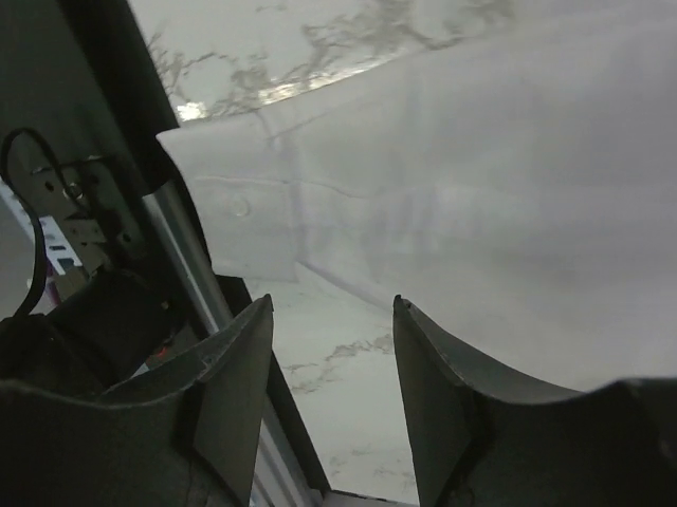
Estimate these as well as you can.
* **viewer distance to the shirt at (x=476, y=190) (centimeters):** 19
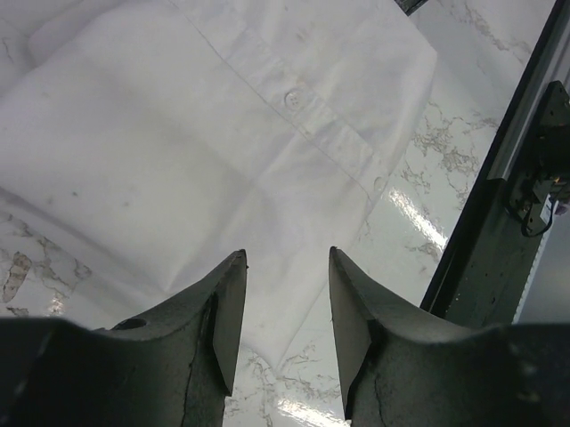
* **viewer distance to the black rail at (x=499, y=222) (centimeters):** 41
